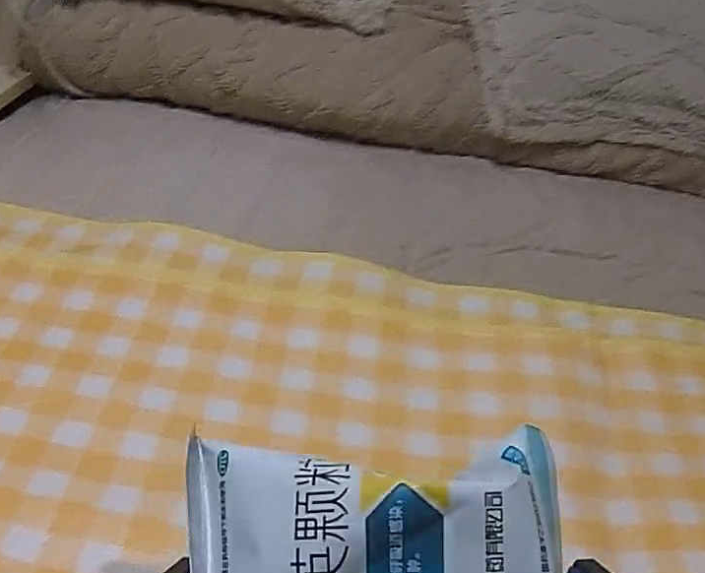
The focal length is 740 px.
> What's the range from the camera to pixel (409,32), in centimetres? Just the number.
81.5
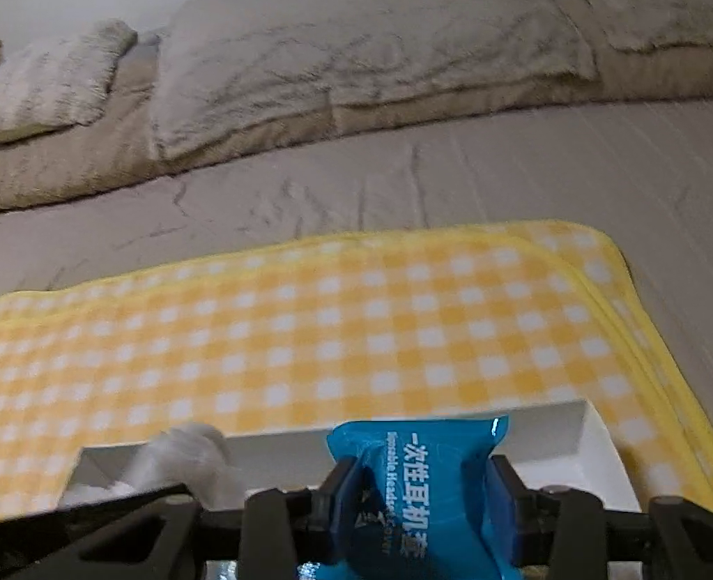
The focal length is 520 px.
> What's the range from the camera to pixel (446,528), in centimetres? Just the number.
11.4
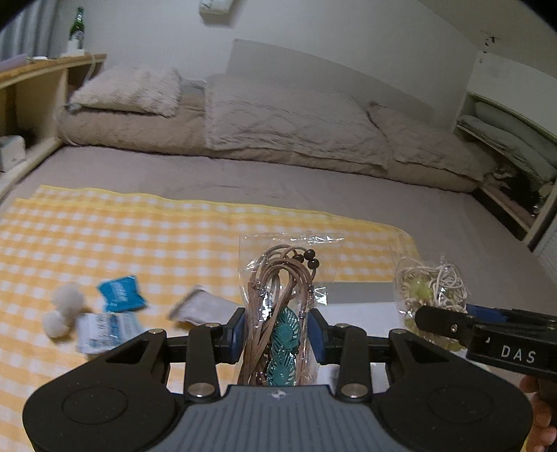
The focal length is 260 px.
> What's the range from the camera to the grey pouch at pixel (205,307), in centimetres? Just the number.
33.7
